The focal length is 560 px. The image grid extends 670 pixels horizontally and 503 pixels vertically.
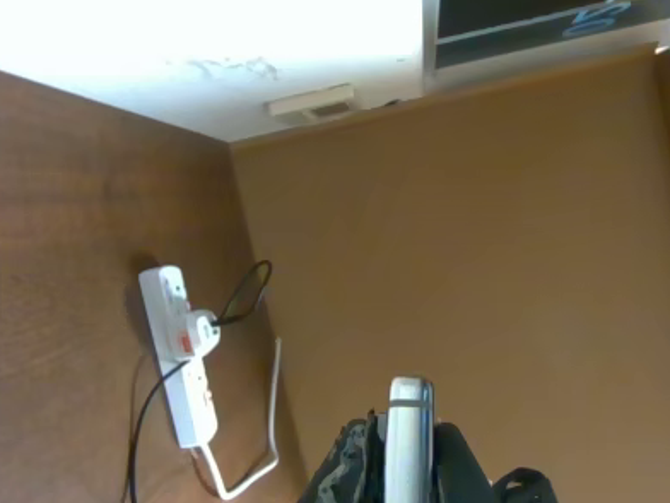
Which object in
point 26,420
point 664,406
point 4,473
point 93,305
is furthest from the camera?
point 664,406

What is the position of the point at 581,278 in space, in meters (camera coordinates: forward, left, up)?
(0.921, -0.431, -0.046)

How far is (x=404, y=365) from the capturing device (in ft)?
3.263

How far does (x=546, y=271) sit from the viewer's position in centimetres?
93.3

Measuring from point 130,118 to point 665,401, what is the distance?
94.3 centimetres

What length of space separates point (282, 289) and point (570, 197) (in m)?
0.538

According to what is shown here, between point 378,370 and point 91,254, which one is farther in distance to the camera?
point 378,370

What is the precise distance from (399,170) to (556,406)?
1.654 ft

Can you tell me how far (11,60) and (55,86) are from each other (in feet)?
0.264

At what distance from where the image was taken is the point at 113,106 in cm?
67.0

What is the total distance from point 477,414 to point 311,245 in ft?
1.400

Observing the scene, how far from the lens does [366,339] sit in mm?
1007

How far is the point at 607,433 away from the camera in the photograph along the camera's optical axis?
3.034 ft

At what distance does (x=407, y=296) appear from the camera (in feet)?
3.234

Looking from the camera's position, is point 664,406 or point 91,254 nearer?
point 91,254

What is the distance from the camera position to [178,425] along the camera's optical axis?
2.121 feet

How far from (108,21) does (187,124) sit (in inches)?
14.85

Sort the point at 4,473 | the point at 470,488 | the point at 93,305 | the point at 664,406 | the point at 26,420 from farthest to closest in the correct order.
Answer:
the point at 664,406, the point at 93,305, the point at 26,420, the point at 4,473, the point at 470,488

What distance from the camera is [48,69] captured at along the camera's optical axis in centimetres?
52.4

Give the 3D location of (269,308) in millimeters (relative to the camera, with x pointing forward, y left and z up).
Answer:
(1043, 116, -105)

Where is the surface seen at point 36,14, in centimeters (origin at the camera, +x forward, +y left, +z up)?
(41.8, 20.6, 16.6)

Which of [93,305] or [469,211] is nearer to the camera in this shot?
[93,305]

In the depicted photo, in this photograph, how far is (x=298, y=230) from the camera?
1.023 metres
